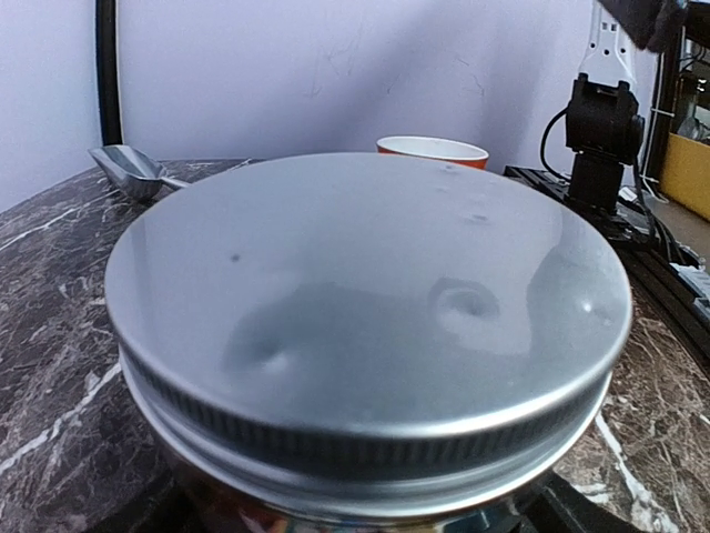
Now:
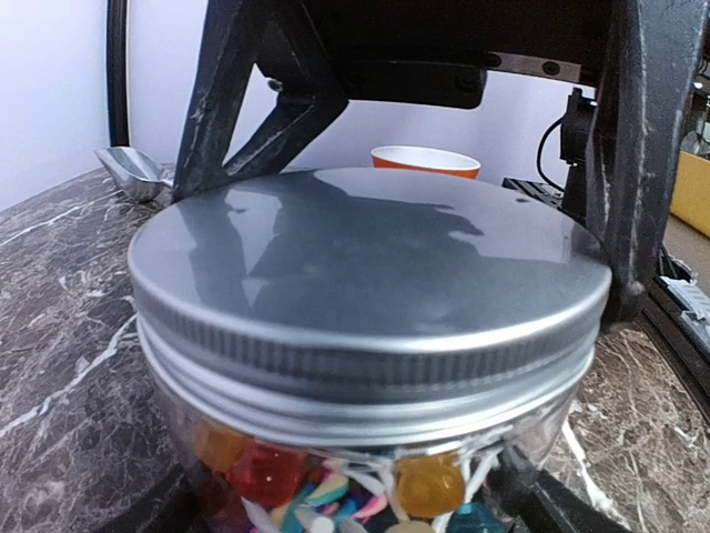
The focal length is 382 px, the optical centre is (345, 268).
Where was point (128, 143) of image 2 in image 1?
[121, 142]
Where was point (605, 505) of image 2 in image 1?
[644, 497]
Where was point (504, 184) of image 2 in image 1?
[506, 173]
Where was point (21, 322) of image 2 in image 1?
[22, 336]
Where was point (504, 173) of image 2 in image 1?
[507, 162]
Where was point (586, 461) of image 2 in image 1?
[622, 454]
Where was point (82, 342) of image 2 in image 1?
[90, 356]
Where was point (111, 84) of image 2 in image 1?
[102, 82]
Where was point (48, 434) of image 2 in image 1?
[62, 461]
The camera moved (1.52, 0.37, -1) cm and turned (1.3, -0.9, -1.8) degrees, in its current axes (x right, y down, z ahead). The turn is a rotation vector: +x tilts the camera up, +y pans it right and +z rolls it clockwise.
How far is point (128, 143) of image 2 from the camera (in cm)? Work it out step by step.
Same point in image 1: (121, 142)
Lens distortion: too large to triangulate
Estimated depth ≈ 64.8 cm
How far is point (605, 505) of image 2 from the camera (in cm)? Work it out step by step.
Same point in image 1: (644, 497)
Lens distortion: too large to triangulate
Estimated depth ≈ 10.4 cm
